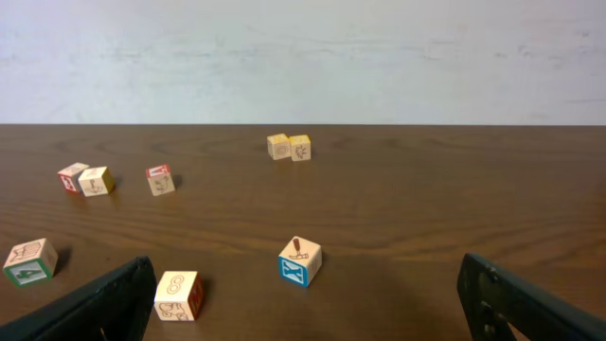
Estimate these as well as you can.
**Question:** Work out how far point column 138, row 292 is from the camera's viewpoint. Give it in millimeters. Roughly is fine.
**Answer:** Approx. 86 millimetres.

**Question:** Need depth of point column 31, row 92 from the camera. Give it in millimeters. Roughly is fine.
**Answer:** Approx. 623 millimetres.

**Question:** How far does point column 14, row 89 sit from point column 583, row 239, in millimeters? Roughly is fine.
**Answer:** Approx. 966 millimetres.

